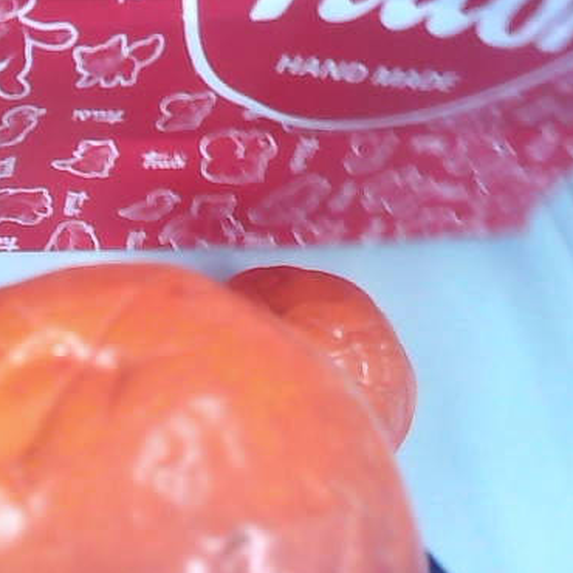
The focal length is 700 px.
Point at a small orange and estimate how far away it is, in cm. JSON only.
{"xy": [341, 333], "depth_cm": 21.4}
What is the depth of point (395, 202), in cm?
25.4
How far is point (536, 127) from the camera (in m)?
0.22
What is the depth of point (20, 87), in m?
0.17
